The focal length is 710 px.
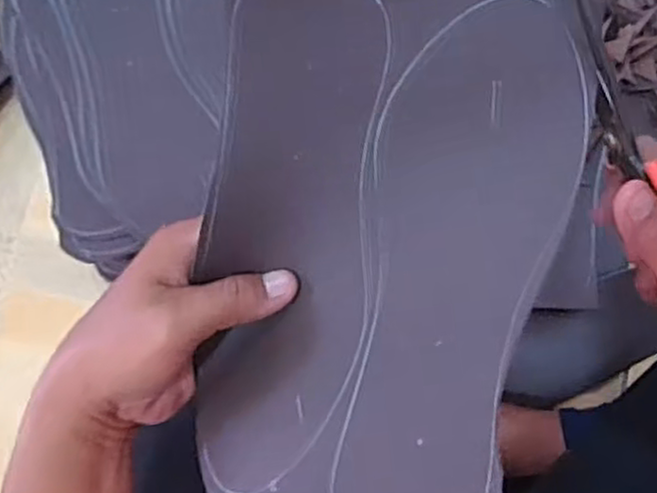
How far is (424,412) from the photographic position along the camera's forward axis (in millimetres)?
317

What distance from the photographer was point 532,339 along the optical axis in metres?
0.578

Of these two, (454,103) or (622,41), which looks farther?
(622,41)

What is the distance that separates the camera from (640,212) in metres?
0.289

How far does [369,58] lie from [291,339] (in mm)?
142

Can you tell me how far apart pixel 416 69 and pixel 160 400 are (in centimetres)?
20.3

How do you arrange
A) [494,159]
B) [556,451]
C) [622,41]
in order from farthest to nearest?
[622,41] → [556,451] → [494,159]

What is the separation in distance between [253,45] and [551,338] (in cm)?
35.8

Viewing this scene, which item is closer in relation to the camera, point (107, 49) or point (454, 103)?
point (454, 103)

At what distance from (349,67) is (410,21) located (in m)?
0.041

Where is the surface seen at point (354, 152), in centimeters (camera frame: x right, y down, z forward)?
(1.5, -4.6, 35.1)

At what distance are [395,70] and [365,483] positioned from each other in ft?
0.603

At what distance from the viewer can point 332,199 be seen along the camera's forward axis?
1.170 feet

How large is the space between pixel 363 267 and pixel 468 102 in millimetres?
95

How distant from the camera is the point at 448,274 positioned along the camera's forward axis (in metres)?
0.329

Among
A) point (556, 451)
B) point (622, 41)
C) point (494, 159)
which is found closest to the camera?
point (494, 159)

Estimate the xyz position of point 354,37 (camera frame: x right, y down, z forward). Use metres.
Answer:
(0.014, -0.102, 0.344)

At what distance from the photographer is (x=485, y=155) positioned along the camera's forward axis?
0.322 m

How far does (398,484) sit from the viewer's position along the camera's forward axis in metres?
0.308

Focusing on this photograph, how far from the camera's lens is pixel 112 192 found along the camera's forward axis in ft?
1.916

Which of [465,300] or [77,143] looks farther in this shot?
[77,143]

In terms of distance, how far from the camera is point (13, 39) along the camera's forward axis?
62.4cm

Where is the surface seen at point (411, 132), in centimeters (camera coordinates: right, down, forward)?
(4.0, -5.4, 33.3)
